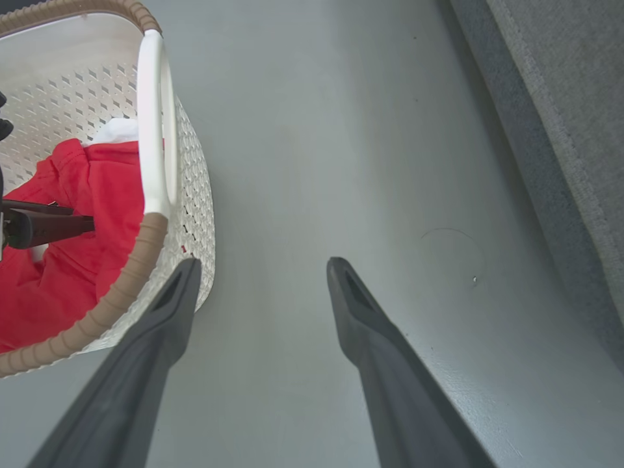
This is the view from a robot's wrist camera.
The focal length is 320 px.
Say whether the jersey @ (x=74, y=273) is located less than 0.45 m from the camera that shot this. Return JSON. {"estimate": true}
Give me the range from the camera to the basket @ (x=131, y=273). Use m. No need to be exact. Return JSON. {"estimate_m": 0.13}
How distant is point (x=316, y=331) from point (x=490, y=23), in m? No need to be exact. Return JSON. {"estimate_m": 0.24}
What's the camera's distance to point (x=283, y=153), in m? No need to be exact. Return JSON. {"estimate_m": 0.31}
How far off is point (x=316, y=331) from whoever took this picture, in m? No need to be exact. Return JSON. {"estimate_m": 0.25}
